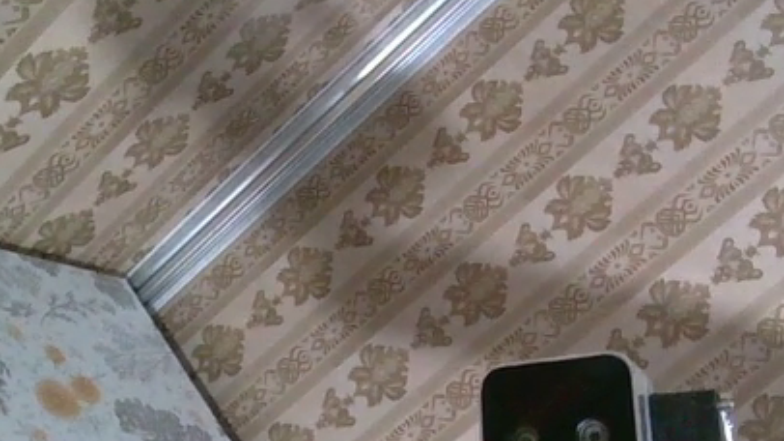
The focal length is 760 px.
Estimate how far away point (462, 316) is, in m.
0.78
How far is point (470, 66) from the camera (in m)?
0.81
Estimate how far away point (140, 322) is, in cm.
79.8
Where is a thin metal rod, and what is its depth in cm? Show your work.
Location: (429, 33)
Opposite edges: (364, 49), (399, 87)
Size in pixels = sqrt((399 - 364)^2 + (87 - 49)^2) = 52 px
Physical size ≈ 5.6 cm
Distance from the camera = focal length * physical size / size in pixels = 760 * 5.6 / 52 = 81.8 cm
